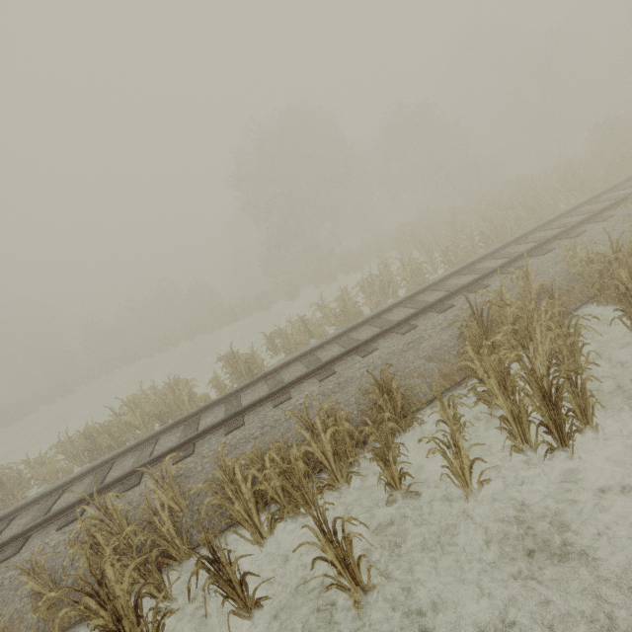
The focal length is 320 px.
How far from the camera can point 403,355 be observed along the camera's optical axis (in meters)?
7.40

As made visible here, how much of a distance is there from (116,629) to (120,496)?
2.06 m

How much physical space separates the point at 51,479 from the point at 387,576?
10753 mm

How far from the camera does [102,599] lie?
382cm

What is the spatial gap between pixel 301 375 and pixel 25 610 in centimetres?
608

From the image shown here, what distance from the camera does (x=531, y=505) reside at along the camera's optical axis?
4066mm

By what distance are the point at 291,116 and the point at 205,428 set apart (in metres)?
30.8

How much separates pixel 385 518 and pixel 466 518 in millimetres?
1159

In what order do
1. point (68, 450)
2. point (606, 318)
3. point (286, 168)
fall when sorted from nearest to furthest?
1. point (606, 318)
2. point (68, 450)
3. point (286, 168)

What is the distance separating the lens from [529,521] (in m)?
3.90

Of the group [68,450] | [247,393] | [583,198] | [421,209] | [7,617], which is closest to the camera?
[7,617]

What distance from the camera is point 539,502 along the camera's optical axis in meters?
4.06

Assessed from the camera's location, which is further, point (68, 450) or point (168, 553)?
point (68, 450)

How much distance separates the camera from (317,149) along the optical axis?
31031 mm

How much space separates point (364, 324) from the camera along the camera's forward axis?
9906 millimetres

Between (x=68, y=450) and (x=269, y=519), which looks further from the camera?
(x=68, y=450)

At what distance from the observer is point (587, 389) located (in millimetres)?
3990

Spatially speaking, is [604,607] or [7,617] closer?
[604,607]

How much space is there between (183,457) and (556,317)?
771 centimetres

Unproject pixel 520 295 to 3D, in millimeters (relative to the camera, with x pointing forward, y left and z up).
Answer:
(7094, -4600, 454)

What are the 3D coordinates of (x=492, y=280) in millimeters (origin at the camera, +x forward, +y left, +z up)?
(8906, -4968, 988)

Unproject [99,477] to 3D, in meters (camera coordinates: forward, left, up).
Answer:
(7.85, 5.39, -4.01)
